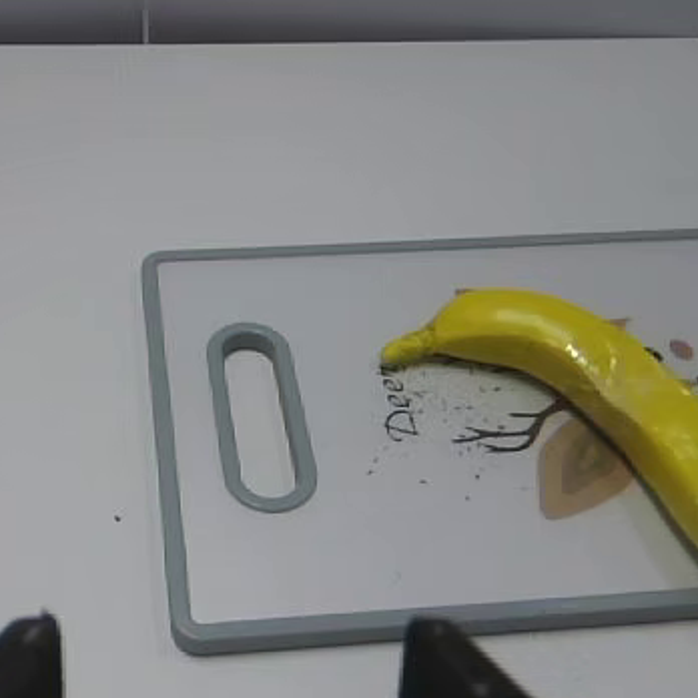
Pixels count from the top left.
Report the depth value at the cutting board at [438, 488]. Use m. ~0.426 m.
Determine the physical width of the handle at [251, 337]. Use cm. ~4.0 cm.
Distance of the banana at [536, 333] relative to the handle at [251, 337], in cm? ~13.3 cm.
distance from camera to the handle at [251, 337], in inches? ~19.1 in.
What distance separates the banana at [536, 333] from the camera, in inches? ~17.6 in.
